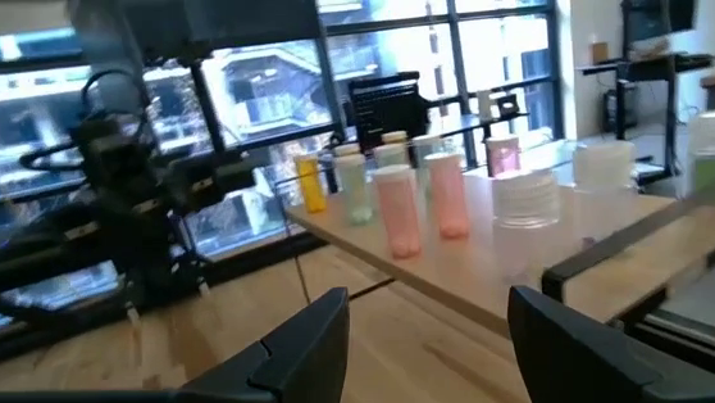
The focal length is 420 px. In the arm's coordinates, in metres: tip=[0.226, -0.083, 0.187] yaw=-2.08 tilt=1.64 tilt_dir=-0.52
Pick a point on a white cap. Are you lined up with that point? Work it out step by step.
White cap: pixel (395, 172)
Where the gripper would land if lowered vertically: below the image
Error right in the image: about -0.010 m
Error up in the image: about 0.179 m
Image right, in the arm's axes = (cos(yaw), sin(yaw)) = (cos(-2.08), sin(-2.08)) = (-0.487, -0.873)
Image up, in the arm's axes = (-sin(yaw), cos(yaw)) = (0.873, -0.487)
Move = error right * image right + error up * image up = -0.010 * (-0.487, -0.873) + 0.179 * (0.873, -0.487) = (0.161, -0.078) m
Goal = tip + move = (0.226, -0.083) + (0.161, -0.078) = (0.387, -0.161) m
Length of the move = sqrt(0.161^2 + (-0.078)^2) = 0.179 m
Lined up (within 0.02 m)? 0.179 >= 0.02, so no
